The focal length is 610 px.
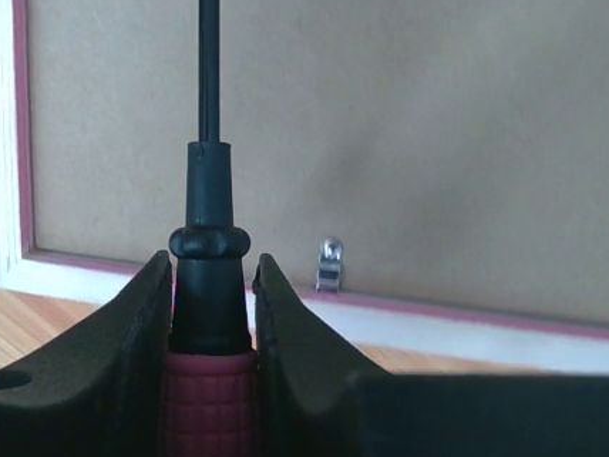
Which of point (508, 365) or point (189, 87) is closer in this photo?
point (189, 87)

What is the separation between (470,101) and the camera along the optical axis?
201mm

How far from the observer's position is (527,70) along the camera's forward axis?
0.644 feet

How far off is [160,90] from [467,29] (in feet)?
0.339

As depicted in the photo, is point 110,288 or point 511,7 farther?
point 110,288

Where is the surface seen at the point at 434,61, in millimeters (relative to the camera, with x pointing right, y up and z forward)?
(41, 53, 197)

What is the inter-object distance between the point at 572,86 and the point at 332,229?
3.52 inches

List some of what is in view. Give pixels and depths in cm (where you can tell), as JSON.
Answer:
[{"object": "clip", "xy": [330, 264], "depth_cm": 22.2}, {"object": "red-handled pick", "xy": [209, 63]}]

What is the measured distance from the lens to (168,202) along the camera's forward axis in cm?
22.3

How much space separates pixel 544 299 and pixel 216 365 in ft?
0.506

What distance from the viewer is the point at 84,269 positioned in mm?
233

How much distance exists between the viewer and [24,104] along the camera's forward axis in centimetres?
21.8

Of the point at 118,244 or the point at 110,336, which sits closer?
the point at 110,336

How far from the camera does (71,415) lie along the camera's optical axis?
0.137ft

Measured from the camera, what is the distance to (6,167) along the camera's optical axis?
0.224 metres

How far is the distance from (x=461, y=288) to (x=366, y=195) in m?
0.047

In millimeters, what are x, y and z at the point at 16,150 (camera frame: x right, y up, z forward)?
(-110, 30, 221)

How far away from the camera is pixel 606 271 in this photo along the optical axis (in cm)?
21.7
